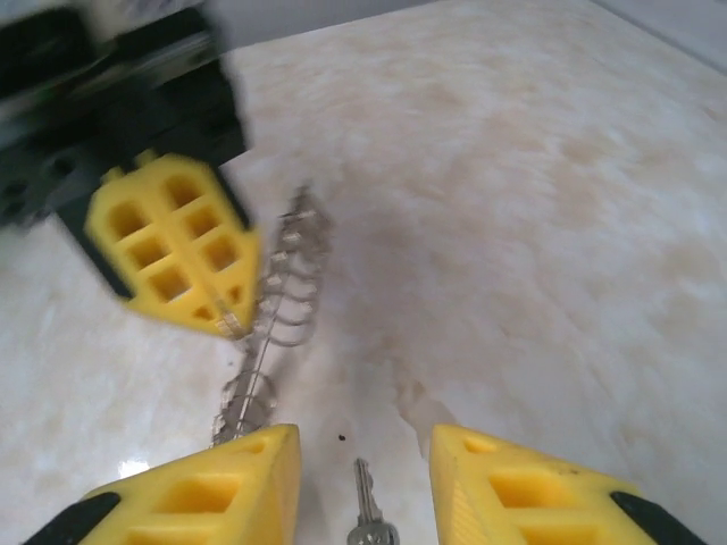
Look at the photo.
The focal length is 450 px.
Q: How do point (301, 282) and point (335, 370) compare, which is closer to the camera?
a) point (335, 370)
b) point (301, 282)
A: a
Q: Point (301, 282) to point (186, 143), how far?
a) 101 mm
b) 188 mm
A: b
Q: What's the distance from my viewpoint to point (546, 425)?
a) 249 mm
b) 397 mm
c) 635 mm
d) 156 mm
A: a
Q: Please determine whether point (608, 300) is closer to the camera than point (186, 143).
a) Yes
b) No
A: b
